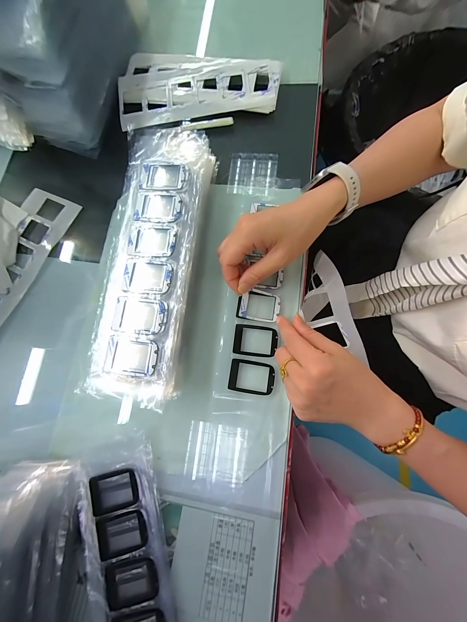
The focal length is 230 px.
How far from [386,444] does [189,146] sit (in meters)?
0.38

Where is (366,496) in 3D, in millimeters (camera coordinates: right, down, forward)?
(237, 331, 413)

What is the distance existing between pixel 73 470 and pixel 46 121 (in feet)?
1.43

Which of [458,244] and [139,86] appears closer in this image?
[458,244]

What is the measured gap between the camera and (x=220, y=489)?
0.820ft

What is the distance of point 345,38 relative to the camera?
2.239ft

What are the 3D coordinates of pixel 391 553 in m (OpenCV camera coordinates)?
(0.443, 0.682, 0.652)

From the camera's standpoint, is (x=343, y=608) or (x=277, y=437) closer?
(x=277, y=437)

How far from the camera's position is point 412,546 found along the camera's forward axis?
2.121ft

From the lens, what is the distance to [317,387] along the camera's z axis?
0.20 metres

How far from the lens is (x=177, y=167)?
0.27 metres

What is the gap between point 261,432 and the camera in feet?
0.85

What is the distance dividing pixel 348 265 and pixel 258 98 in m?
0.29

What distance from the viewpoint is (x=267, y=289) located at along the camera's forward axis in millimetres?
287

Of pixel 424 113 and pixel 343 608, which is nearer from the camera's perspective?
pixel 424 113

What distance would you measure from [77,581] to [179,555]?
11.5cm

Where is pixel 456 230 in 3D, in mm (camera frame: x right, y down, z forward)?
(200, -72, 208)

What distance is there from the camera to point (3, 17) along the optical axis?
9.40 inches

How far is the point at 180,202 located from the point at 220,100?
20.6 centimetres

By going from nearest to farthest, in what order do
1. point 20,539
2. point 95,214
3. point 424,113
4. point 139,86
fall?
point 20,539 < point 424,113 < point 139,86 < point 95,214

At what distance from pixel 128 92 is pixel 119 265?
0.30m

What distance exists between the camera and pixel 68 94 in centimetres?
29.2

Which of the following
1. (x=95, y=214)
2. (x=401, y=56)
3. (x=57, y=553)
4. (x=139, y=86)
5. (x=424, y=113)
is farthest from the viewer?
(x=401, y=56)
